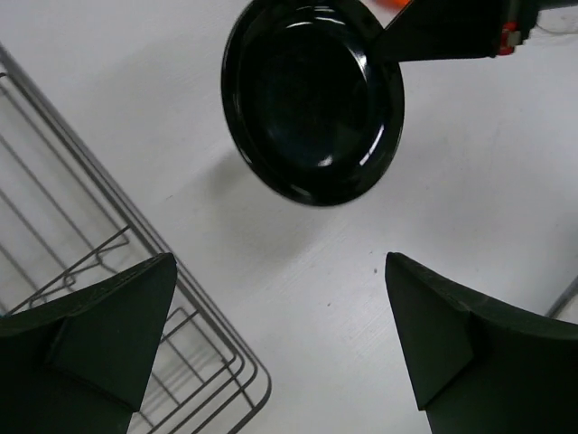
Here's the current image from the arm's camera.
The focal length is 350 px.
### Is my end effector aligned on the black plate at pixel (x=313, y=110) inside 0.014m? (yes/no)
No.

### Test item: indicate whether the rack at pixel (x=73, y=231) is located left or right of the gripper.
left

### What's the along-axis gap between the gripper tips and the rack at pixel (x=73, y=231)? Answer in m. Round it. Digits only.
0.14

### From the tips of the fingers, how far forward along the approach axis is the black plate at pixel (x=313, y=110)? Answer in m. Round it. Digits only.
0.14

